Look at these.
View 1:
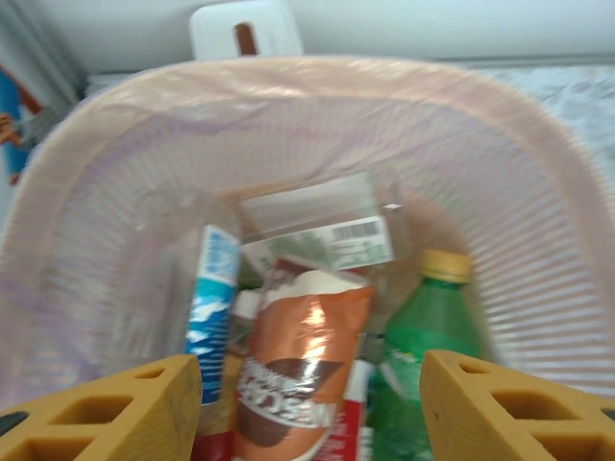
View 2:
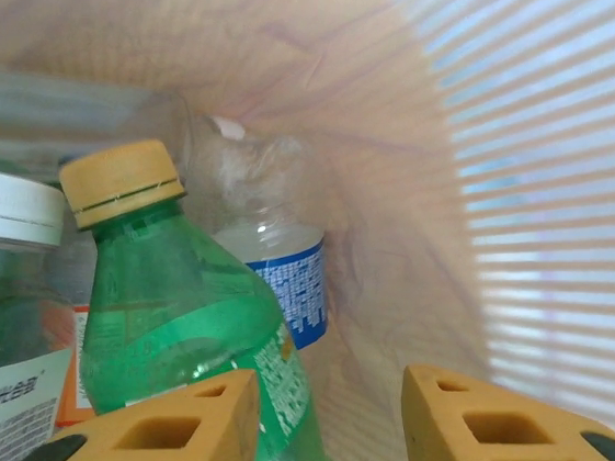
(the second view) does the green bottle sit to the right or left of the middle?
left

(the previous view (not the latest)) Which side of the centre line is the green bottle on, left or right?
right

